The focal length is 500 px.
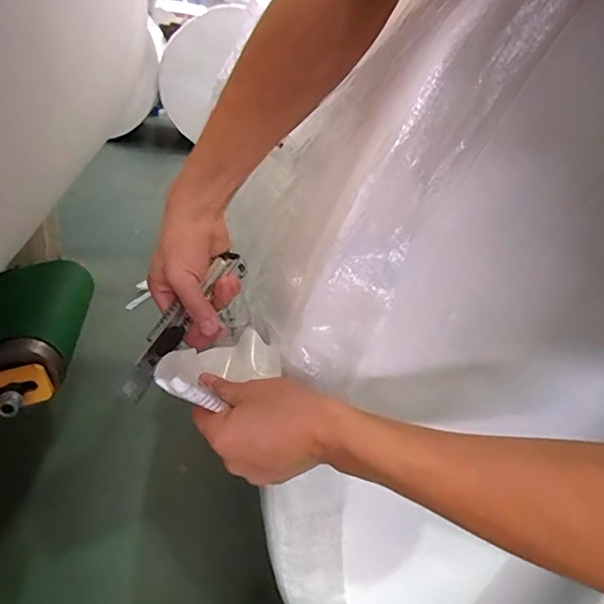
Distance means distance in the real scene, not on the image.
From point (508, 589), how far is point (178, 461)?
36.21 inches

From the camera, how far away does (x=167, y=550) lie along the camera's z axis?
1144mm

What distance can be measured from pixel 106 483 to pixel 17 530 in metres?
0.208

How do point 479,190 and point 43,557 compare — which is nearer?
point 479,190

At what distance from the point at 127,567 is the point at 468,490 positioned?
1068mm

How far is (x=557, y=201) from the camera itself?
1.322 ft

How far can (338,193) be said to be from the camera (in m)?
0.395

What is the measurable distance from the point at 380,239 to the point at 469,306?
11.1 cm

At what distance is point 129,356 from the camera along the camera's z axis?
2154 mm

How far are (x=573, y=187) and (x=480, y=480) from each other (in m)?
0.262

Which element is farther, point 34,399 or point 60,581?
point 60,581

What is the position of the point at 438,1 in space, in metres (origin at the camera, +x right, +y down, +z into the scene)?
(0.094, -0.206, 0.342)

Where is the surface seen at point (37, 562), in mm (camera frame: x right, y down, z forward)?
(-562, 555, 1082)

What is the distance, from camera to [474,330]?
43.6cm

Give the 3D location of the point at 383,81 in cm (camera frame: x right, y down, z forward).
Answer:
(6.0, -16.4, 37.0)

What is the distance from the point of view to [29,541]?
3.677 ft

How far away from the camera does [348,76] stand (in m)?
0.421

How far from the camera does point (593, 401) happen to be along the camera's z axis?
49.6 centimetres

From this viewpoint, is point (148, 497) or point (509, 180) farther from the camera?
point (148, 497)

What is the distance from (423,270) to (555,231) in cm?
12.2

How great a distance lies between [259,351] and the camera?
1.502 ft

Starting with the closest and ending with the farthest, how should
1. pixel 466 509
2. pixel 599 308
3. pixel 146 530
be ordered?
pixel 466 509, pixel 599 308, pixel 146 530

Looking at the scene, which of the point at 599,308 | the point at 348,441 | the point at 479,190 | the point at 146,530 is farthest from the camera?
the point at 146,530
